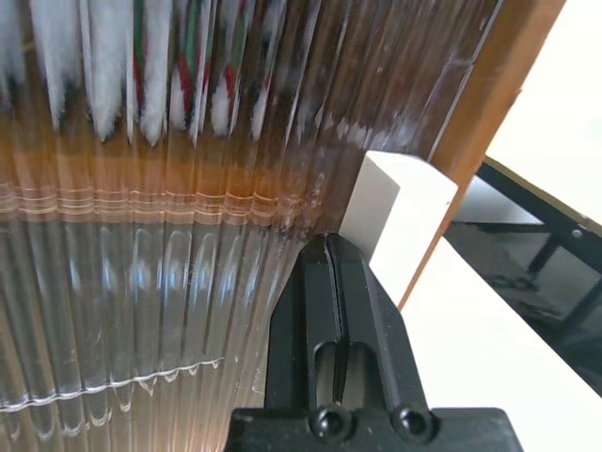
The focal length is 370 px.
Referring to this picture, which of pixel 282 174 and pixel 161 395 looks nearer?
pixel 282 174

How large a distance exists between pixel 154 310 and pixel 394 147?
9.3cm

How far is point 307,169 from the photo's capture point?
10.3 cm

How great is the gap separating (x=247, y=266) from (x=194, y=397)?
2.77 inches

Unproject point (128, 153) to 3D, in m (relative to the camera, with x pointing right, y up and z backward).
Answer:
(-0.039, 0.017, -0.087)

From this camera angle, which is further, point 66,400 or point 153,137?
point 66,400

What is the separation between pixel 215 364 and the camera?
5.68 inches

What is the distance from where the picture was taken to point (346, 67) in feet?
0.301

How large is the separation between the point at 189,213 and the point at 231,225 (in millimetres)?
13

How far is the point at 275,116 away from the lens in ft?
0.310

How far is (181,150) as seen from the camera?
9.0 cm

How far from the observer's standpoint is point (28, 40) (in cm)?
7.3

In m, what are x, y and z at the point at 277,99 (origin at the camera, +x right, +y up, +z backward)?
(-0.005, 0.033, -0.098)

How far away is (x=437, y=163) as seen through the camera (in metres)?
0.109

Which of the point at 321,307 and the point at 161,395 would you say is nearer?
the point at 321,307

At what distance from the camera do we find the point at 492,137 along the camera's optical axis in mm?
106

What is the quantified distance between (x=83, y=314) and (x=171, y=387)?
47 mm

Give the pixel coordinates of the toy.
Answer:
(156,80)
